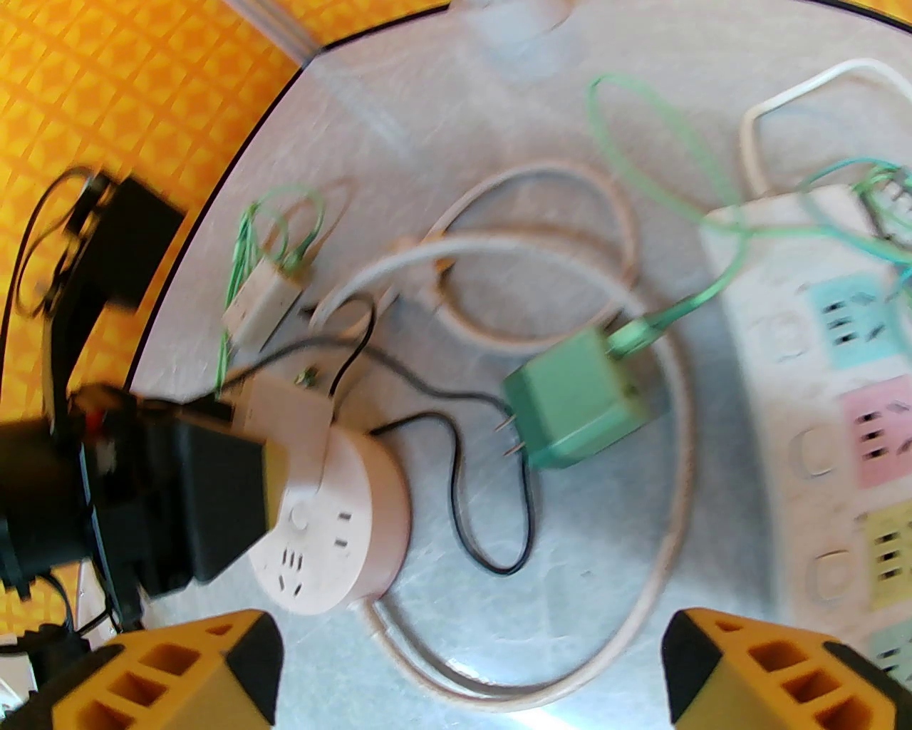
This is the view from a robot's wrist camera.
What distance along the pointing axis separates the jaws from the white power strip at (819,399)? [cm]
5.2 centimetres.
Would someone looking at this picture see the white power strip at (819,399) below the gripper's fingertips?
No.
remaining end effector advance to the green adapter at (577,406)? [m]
0.092 metres.
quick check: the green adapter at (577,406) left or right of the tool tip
Right.
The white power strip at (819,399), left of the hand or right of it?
Right.
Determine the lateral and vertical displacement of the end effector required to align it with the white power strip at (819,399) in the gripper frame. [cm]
12.0 centimetres to the right and 2.4 centimetres up.
